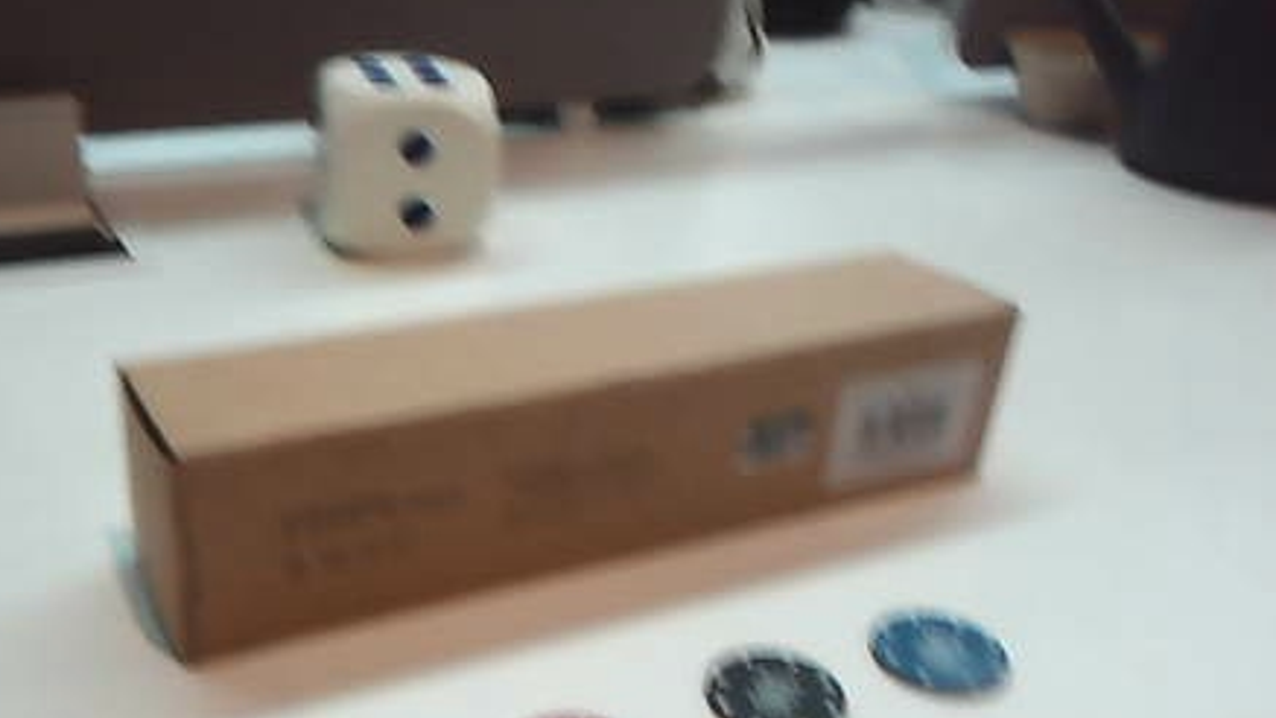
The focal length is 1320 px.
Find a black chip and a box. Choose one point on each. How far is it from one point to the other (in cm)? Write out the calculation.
Black chip: pixel (781, 696), depth ≈ 36.5 cm
Box: pixel (556, 445), depth ≈ 38.6 cm
Difference across the image ≈ 9.3 cm
Depth difference = 38.6 - 36.5 = 2.1 cm
Total distance = sqrt(difference across the image^2 + depth difference^2) = sqrt(9.3^2 + 2.1^2) = 9.5 cm
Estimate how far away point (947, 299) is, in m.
0.451
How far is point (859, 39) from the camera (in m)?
1.133
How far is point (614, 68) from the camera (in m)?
0.841
